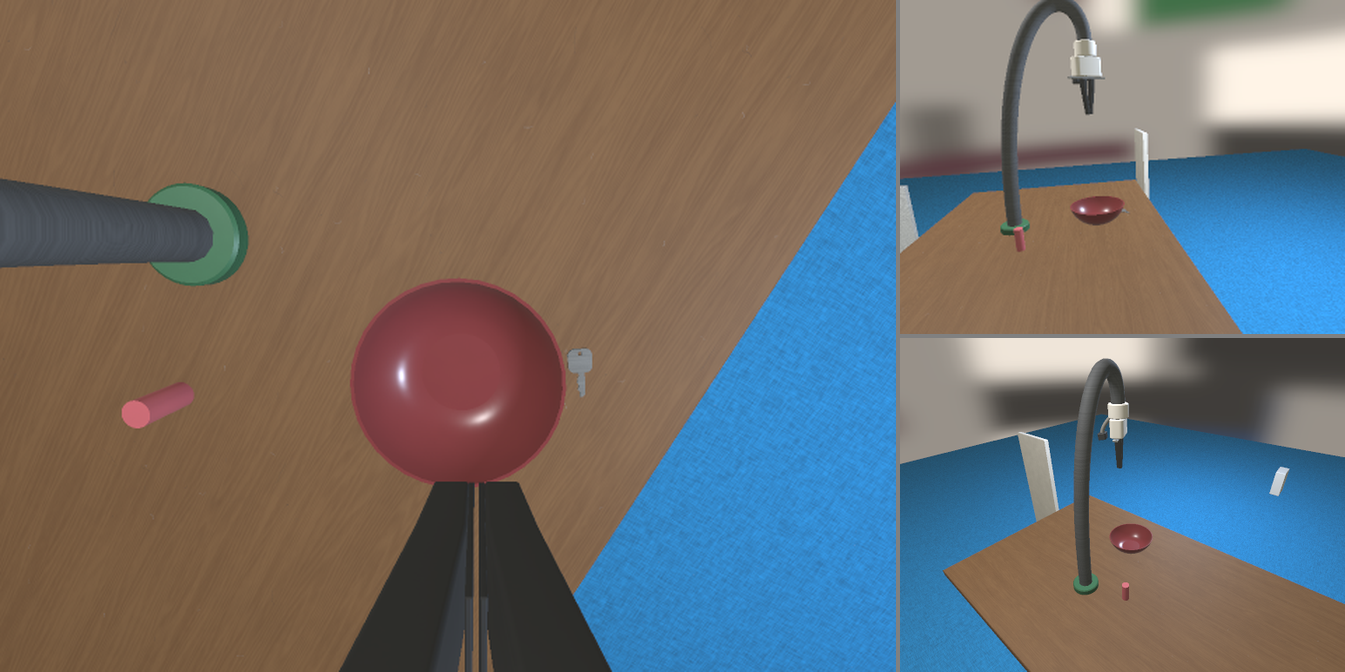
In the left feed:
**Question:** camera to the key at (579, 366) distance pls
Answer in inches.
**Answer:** 17.9 in or so.

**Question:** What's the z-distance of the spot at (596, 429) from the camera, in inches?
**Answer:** That's 18.4 in.

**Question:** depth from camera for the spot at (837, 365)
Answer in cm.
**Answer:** The spot at (837, 365) sits about 115.8 cm away.

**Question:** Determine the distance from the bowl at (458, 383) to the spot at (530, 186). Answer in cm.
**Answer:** roughly 19.3 cm

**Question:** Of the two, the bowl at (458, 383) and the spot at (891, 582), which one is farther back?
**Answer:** My answer is the spot at (891, 582).

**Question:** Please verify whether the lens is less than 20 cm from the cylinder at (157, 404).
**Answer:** no

